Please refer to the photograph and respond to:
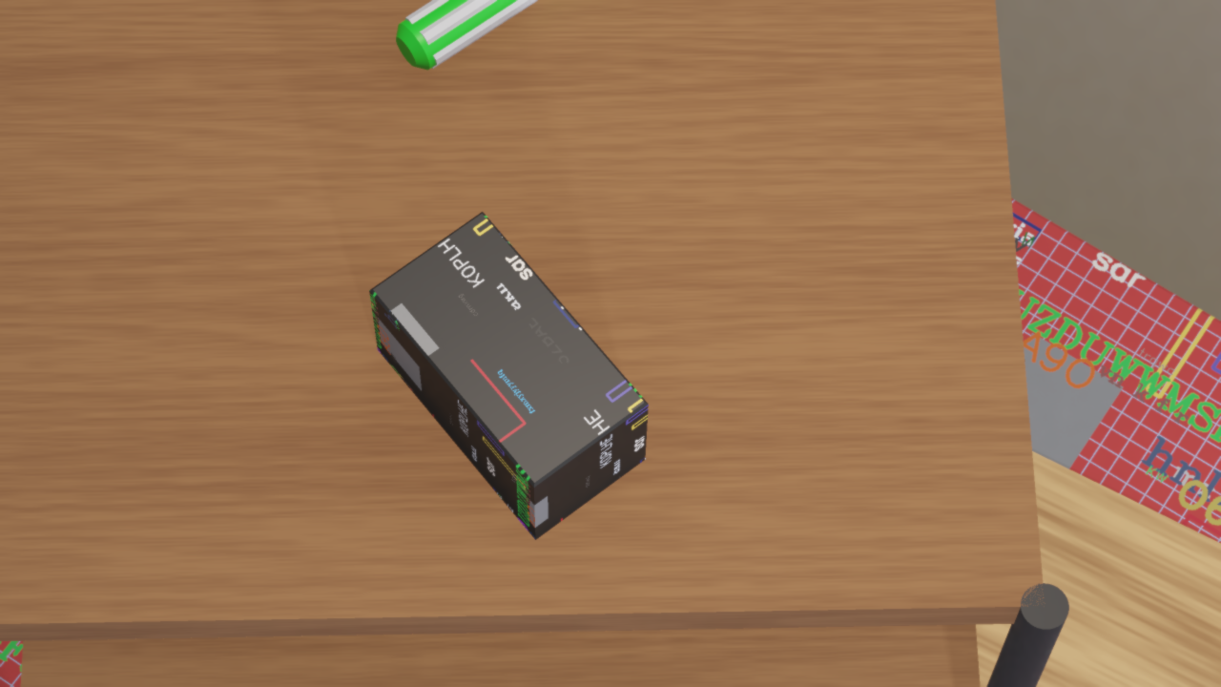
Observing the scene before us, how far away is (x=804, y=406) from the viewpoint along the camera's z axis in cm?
91.8

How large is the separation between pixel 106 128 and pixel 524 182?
0.128 m

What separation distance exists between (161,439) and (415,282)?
0.092m

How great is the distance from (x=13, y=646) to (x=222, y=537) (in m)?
0.328

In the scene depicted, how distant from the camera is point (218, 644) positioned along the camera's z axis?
40.78 inches

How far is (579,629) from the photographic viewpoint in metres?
0.904

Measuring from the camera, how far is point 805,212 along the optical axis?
94.4cm

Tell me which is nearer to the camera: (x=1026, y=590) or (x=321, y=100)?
(x=1026, y=590)

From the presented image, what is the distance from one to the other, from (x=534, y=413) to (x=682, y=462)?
0.061 meters

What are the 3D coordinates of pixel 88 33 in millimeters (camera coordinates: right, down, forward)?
(-161, -95, 966)

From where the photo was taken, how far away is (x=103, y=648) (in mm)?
1035

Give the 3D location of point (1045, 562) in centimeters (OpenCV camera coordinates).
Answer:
(16.9, 8.5, 121.8)

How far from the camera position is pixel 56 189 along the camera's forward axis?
0.944 metres

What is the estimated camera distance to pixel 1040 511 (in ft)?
4.023

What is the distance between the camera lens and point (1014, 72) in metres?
1.830

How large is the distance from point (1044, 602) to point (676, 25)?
0.214 meters

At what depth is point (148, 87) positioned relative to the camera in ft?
3.145

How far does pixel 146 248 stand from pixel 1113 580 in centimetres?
45.0

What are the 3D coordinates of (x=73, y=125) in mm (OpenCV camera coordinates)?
(-163, -66, 953)
